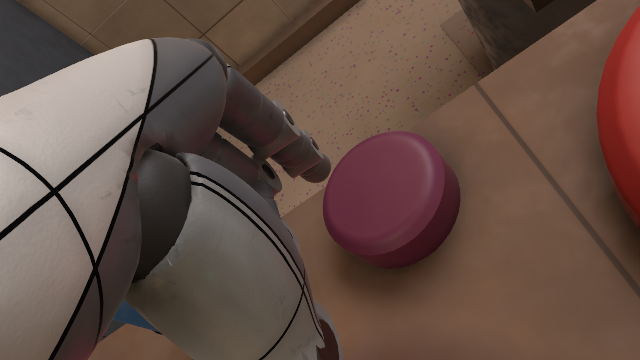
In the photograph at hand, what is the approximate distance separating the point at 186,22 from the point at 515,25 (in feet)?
4.094

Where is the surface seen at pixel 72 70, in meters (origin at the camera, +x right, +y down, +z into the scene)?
(-0.047, -0.021, 0.092)

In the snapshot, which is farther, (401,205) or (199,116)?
(401,205)

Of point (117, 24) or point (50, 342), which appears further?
point (117, 24)

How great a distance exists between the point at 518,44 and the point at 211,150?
1009 mm

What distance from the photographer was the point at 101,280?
0.222ft

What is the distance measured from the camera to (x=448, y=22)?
1548 mm

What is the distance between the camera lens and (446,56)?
4.917ft

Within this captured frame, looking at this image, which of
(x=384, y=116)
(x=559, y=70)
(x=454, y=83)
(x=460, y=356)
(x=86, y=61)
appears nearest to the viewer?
(x=86, y=61)

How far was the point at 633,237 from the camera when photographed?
11.01 inches

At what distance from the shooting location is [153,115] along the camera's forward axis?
0.091 metres

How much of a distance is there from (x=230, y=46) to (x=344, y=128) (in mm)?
643

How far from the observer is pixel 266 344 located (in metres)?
0.096

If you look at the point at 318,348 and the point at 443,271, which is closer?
the point at 318,348

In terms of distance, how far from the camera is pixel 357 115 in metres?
1.606

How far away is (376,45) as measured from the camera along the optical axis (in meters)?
1.704

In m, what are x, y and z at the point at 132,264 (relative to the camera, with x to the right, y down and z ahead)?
(-0.029, 0.013, 0.075)

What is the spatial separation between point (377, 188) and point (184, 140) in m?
0.261

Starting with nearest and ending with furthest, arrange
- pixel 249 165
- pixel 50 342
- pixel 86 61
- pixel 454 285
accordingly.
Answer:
pixel 50 342 → pixel 86 61 → pixel 249 165 → pixel 454 285

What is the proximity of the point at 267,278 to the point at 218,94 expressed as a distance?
0.049 metres

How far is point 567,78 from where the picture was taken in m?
0.347

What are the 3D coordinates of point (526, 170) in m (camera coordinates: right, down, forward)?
(0.140, -0.006, 0.334)
